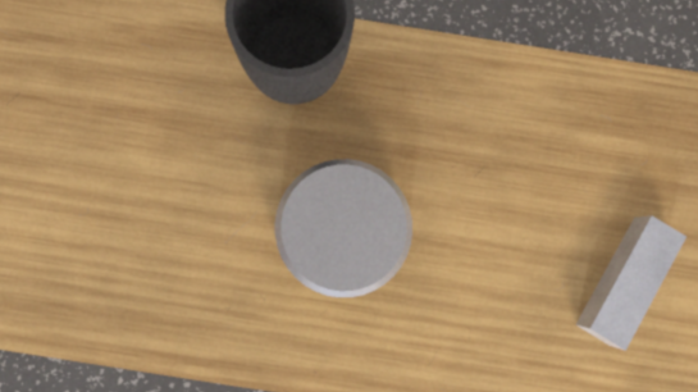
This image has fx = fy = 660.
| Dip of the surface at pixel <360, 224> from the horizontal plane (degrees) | 0 degrees |
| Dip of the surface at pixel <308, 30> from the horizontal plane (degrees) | 0 degrees |
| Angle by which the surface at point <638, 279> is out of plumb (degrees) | 90 degrees |
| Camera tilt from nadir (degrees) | 6 degrees |
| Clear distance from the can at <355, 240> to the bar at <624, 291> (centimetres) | 12.3 centimeters |
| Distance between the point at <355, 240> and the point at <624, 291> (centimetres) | 17.3 centimeters |
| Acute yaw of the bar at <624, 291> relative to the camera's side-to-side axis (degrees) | 59 degrees |
